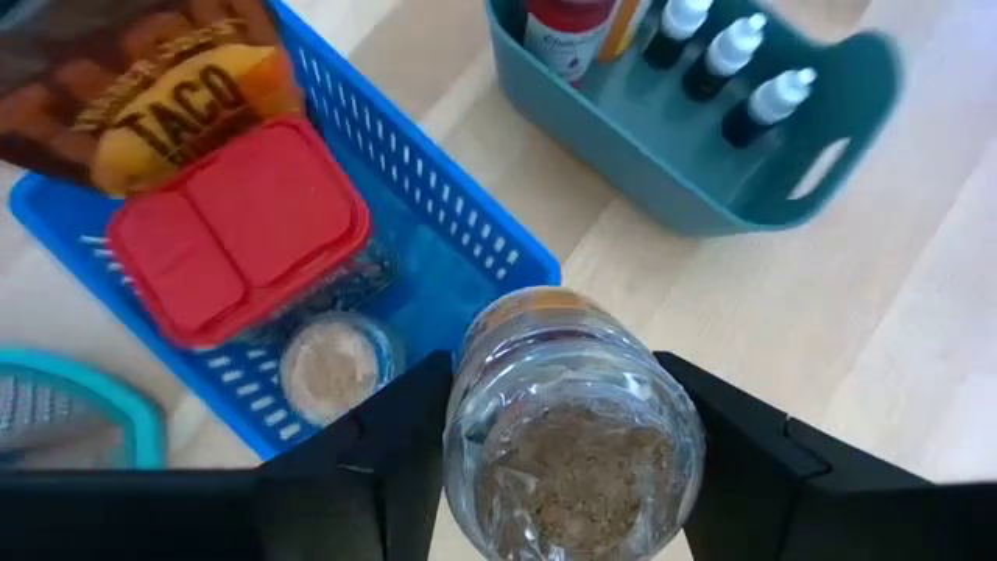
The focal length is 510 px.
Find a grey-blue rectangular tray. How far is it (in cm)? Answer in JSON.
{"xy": [715, 158], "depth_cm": 24.5}
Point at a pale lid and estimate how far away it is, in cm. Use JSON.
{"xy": [327, 368], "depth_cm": 15.9}
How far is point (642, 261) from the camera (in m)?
0.238
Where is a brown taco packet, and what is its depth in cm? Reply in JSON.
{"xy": [140, 86], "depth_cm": 13.1}
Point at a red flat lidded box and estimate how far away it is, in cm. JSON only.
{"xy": [242, 236], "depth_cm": 14.1}
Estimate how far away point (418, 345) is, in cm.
22.2
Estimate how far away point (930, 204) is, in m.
0.254
